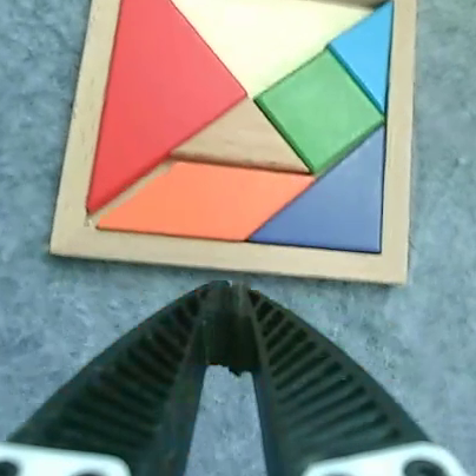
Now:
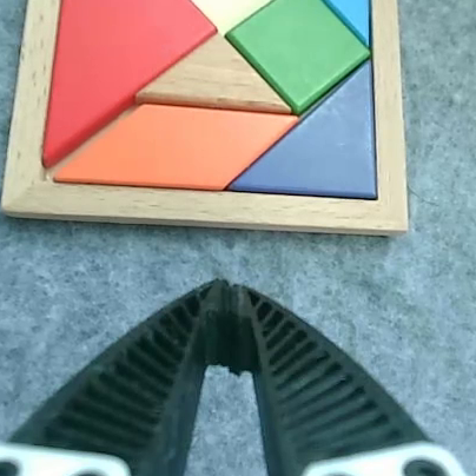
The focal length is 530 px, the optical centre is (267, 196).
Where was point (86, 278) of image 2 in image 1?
[119, 312]
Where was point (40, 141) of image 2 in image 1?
[86, 192]
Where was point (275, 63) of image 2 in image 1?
[295, 125]
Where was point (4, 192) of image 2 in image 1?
[52, 234]
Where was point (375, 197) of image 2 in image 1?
[378, 251]
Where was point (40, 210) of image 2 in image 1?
[84, 253]
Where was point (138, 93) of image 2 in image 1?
[173, 151]
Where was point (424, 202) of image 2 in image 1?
[424, 255]
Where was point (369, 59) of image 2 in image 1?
[383, 125]
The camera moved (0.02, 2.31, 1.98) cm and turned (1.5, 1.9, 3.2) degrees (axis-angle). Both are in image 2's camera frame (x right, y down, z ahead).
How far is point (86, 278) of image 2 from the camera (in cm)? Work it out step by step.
Match in image 1: (119, 312)
Lens distortion: small
With the camera's turn undone = (119, 312) rotated by (-1.5, -1.9, -3.2) degrees = (106, 337)
Disparity in y = 337 - 278 = 59 px
Pixels from centre = 337 - 196 = 141 px
Depth = (focal length × move down - pixels from centre × move ahead) / disparity = (530 × 2.31 - 141 × 1.98) / 59 = (1224.3 - 279.18) / 59 = 945.12 / 59 = 16.0 cm
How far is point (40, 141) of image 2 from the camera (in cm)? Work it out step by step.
Match in image 1: (86, 192)
Lens distortion: small
With the camera's turn undone = (86, 192) rotated by (-1.5, -1.9, -3.2) degrees = (67, 217)
Disparity in y = 217 - 141 = 76 px
Pixels from centre = 217 - 196 = 21 px
Depth = (focal length × move down - pixels from centre × move ahead) / disparity = (530 × 2.31 - 21 × 1.98) / 76 = (1224.3 - 41.58) / 76 = 1182.72 / 76 = 15.6 cm
